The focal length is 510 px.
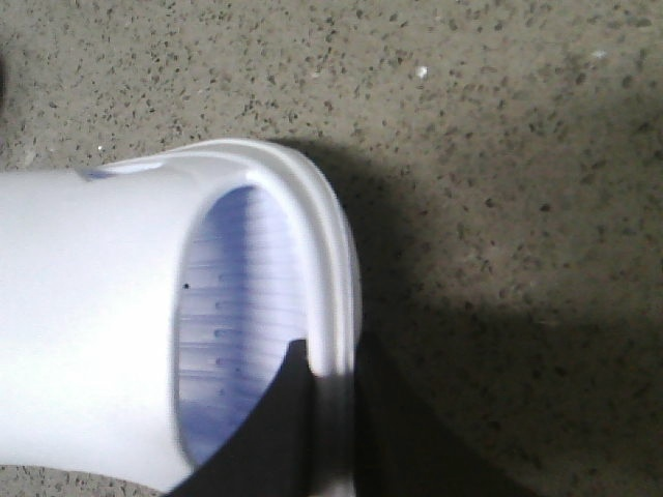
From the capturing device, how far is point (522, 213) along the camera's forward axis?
5.29 inches

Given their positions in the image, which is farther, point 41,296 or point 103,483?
point 103,483

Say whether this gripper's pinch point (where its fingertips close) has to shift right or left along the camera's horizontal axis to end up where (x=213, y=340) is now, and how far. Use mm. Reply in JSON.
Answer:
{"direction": "left", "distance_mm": 37}

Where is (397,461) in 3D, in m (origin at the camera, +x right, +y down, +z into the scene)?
(0.008, 0.030, 0.068)

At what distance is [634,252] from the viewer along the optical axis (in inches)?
4.78

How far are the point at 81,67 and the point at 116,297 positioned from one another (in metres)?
0.157

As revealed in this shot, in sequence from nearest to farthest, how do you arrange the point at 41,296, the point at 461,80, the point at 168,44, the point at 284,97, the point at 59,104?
the point at 41,296
the point at 461,80
the point at 284,97
the point at 168,44
the point at 59,104

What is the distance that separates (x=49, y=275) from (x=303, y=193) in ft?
0.227

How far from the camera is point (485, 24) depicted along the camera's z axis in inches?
5.74

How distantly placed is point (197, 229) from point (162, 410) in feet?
0.140

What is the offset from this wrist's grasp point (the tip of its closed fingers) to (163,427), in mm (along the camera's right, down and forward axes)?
(-40, 12, 0)

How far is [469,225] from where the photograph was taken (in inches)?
5.54

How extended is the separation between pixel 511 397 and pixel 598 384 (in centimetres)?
2.0

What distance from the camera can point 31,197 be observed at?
141mm

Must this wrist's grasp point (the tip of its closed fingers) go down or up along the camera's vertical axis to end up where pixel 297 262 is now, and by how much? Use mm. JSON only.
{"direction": "up", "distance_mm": 25}

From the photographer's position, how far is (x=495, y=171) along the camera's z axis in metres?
0.139

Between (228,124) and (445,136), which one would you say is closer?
(445,136)

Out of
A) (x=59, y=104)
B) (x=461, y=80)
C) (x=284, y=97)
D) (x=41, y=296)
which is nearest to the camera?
(x=41, y=296)

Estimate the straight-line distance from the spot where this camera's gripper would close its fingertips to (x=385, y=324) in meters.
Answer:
0.035

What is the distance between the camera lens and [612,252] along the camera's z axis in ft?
0.405

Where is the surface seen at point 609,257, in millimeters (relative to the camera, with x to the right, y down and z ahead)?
(66, 5, 124)

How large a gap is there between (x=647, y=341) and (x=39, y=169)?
0.813ft

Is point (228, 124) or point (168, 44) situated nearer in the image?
point (228, 124)

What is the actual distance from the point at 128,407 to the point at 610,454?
0.112 meters

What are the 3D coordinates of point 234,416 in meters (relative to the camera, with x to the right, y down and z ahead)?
(-0.028, 0.050, 0.143)

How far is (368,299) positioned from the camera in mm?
152

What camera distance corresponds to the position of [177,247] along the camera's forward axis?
4.82 inches
